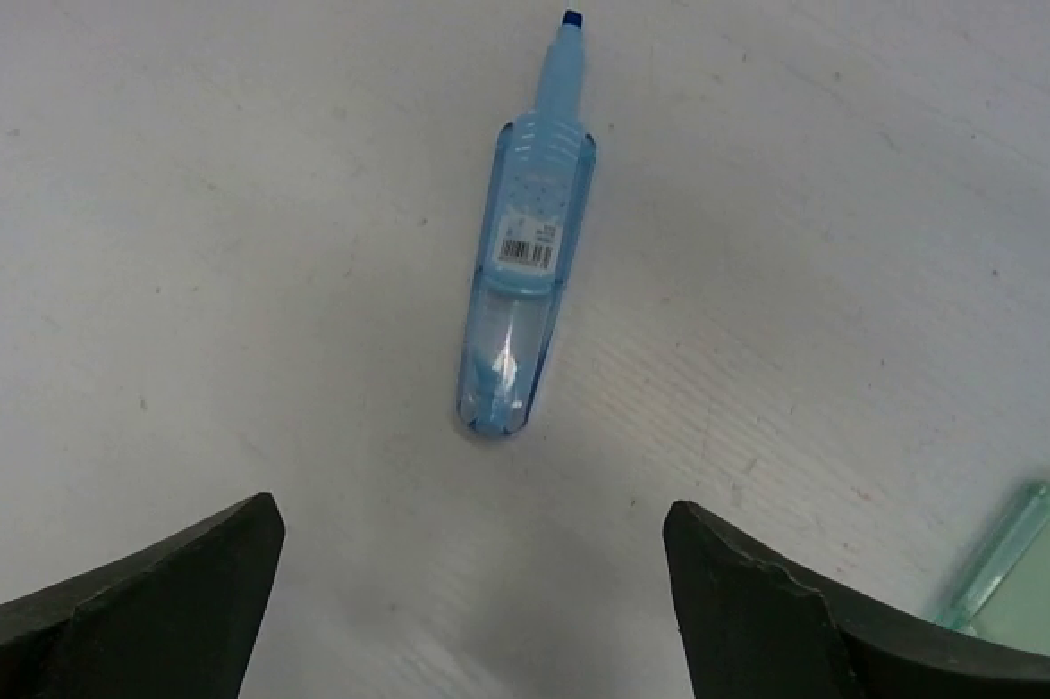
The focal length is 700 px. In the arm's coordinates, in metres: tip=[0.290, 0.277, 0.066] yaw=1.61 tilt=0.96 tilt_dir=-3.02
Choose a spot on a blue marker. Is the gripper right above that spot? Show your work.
Blue marker: at (544, 151)
Spot straight below the gripper: (497, 510)
Error right in the image ≈ 0.015 m
Error up in the image ≈ 0.094 m
Image right, in the arm's axes = (cos(yaw), sin(yaw)) = (cos(1.61), sin(1.61)) = (-0.039, 0.999)
Image up, in the arm's axes = (-sin(yaw), cos(yaw)) = (-0.999, -0.039)
Move = error right × image right + error up × image up = 0.015 × (-0.039, 0.999) + 0.094 × (-0.999, -0.039) = (-0.094, 0.011) m
New position = tip + move = (0.290, 0.277) + (-0.094, 0.011) = (0.196, 0.288) m
Distance to move = √((-0.094)² + 0.011²) = 0.095 m
Lined up (within 0.02 m)? 0.095 ≥ 0.02, so no
